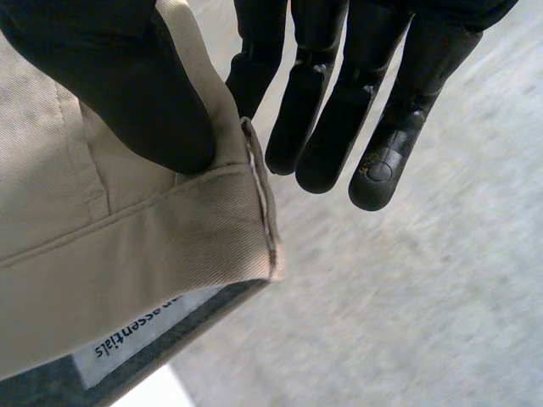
Input: Tell me the distance between the camera and the point at x=209, y=370. Use cm.
Output: 70.3 cm.
Input: depth of the point at x=421, y=291
Use cm.
Output: 65.6 cm.
Input: camera to the point at x=469, y=196 distance pls
Use cm.
Output: 67.1 cm.
Input: In three-dimensional space, how far apart are the point at x=469, y=196 and the point at x=404, y=248 in cm?
Output: 16.8 cm.
Input: Length of the straight line joining the point at x=421, y=291 and the point at x=292, y=288 in cm?
Output: 25.6 cm.
Input: distance camera the point at x=434, y=141
Use cm.
Output: 70.2 cm.
Input: how far away is the point at x=404, y=248 from the camera in this shot
Use cm.
Output: 67.6 cm.
